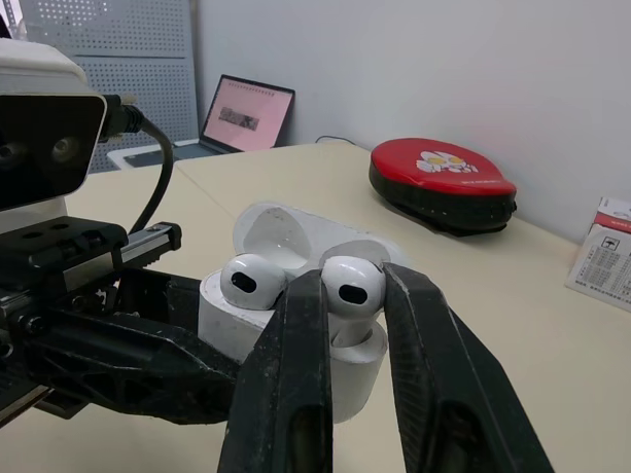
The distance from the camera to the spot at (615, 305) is 0.428 m.
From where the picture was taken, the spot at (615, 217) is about 0.433 m away.
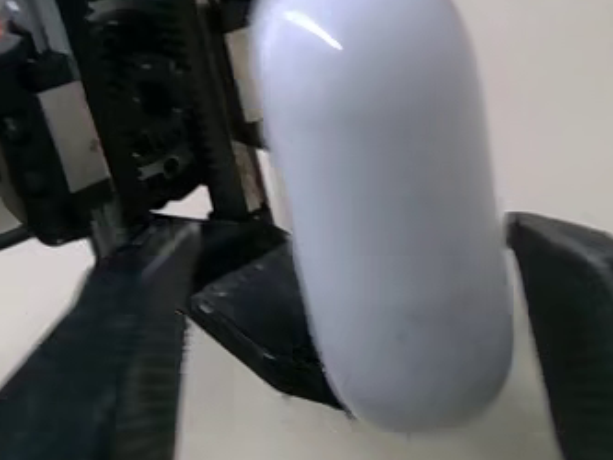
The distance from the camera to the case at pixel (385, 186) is 0.071 m.
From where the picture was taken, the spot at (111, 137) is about 0.140 m away.
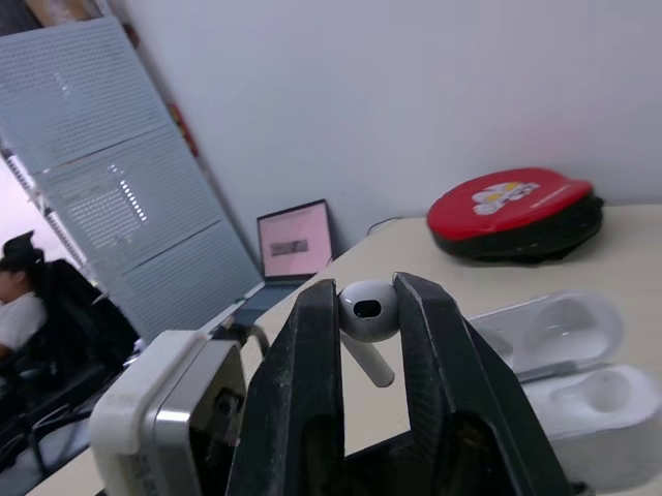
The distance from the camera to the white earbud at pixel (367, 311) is 0.098 m.
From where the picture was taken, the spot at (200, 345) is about 0.126 m away.
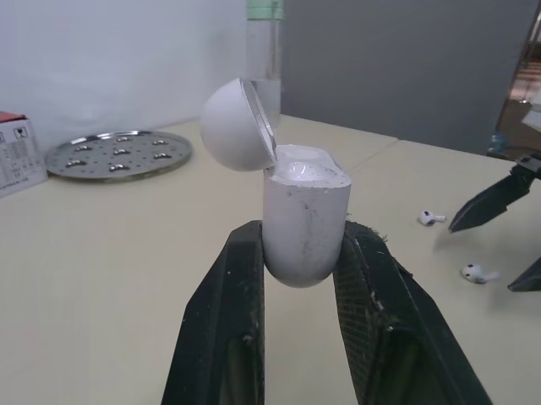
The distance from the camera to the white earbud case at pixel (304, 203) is 0.075 m.
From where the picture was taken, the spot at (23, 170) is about 0.411 m away.
